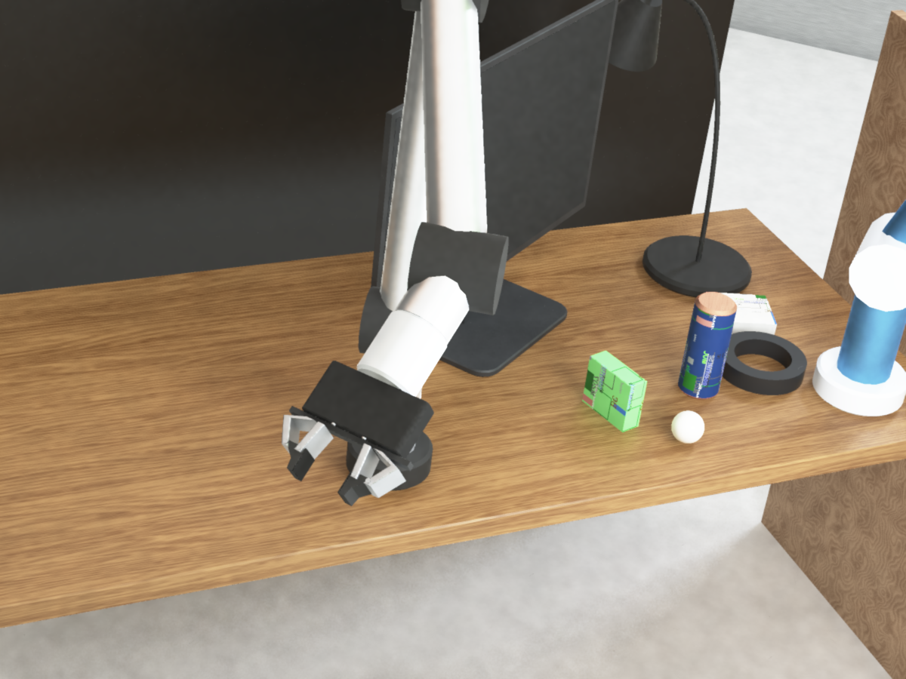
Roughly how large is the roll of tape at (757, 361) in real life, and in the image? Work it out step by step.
Physical size ~ 10.1 cm
Edge pixels: (727, 355), (804, 372)
Size in the image = sqrt((804 - 727)**2 + (372 - 355)**2) = 79 px
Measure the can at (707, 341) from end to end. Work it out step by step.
Physical size ~ 14.1 cm
Edge pixels: (696, 398), (718, 293)
Size in the image = sqrt((718 - 696)**2 + (398 - 293)**2) = 107 px
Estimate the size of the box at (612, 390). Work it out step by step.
Physical size ~ 8.3 cm
Edge pixels: (587, 371), (640, 411)
Size in the image = sqrt((640 - 587)**2 + (411 - 371)**2) = 66 px
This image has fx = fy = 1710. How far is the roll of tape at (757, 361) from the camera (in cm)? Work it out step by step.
Distance from the camera = focal length * physical size / size in the image = 1710 * 10.1 / 79 = 218.6 cm
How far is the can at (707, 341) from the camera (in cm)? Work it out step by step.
Distance from the camera = focal length * physical size / size in the image = 1710 * 14.1 / 107 = 225.3 cm
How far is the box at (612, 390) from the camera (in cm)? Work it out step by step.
Distance from the camera = focal length * physical size / size in the image = 1710 * 8.3 / 66 = 215.0 cm
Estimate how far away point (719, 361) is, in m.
2.156
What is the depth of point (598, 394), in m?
2.125
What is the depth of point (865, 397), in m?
2.173
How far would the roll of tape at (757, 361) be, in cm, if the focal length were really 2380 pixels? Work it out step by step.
Distance from the camera = focal length * physical size / size in the image = 2380 * 10.1 / 79 = 304.3 cm
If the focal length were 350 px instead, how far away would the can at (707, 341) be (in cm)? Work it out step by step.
Distance from the camera = focal length * physical size / size in the image = 350 * 14.1 / 107 = 46.1 cm
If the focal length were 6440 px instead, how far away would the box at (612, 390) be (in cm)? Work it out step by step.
Distance from the camera = focal length * physical size / size in the image = 6440 * 8.3 / 66 = 809.9 cm
